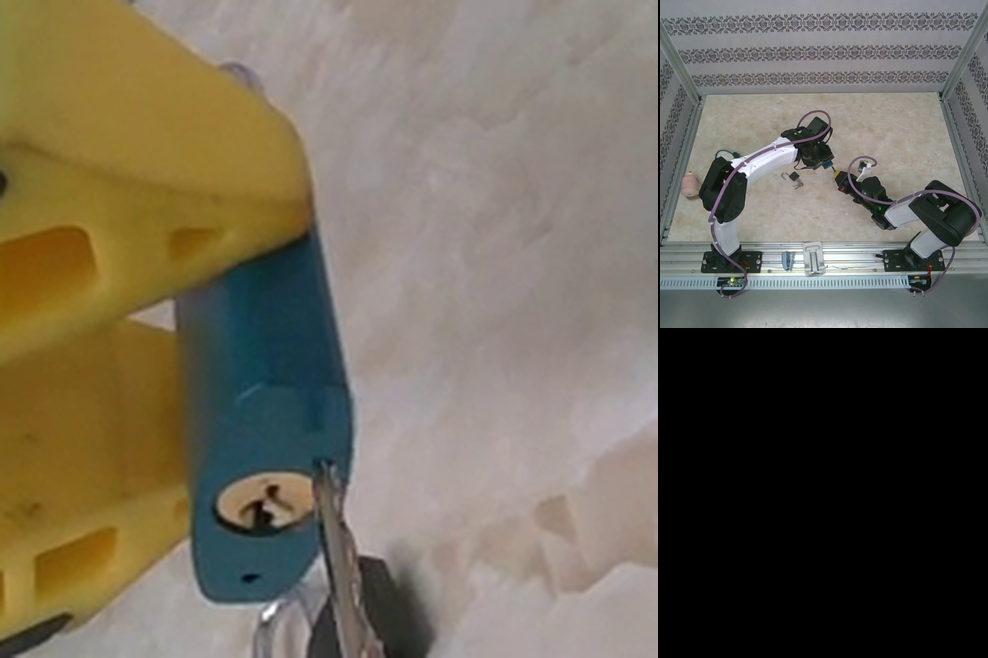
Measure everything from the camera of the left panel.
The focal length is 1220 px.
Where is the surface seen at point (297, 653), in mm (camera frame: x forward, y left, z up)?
(299, 7, -79)

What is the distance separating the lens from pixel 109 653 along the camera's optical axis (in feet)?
1.416

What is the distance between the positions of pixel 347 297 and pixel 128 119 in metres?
0.249

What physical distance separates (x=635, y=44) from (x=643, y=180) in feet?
0.124

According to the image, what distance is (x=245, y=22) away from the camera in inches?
21.72

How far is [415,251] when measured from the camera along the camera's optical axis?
328 millimetres

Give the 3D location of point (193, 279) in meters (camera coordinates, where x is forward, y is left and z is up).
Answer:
(0.118, 0.013, 0.005)

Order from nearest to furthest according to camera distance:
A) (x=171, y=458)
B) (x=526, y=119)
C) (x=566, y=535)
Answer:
(x=171, y=458)
(x=566, y=535)
(x=526, y=119)

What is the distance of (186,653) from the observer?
373 mm

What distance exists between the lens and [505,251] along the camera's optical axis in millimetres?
286

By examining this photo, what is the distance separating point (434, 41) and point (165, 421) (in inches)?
9.56

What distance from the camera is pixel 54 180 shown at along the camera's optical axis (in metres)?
0.100

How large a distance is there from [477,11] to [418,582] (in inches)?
6.48

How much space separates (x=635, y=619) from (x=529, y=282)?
8.9cm

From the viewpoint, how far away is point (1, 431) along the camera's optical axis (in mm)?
142

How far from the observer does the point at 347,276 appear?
36.0 centimetres

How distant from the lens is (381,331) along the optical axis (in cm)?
33.0

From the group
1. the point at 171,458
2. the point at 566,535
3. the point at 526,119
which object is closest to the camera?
the point at 171,458

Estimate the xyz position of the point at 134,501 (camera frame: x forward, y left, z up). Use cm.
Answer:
(13.9, 2.2, -1.9)

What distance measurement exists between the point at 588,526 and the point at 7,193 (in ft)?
0.512

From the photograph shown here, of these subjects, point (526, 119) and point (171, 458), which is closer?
point (171, 458)

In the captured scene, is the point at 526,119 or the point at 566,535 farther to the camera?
the point at 526,119
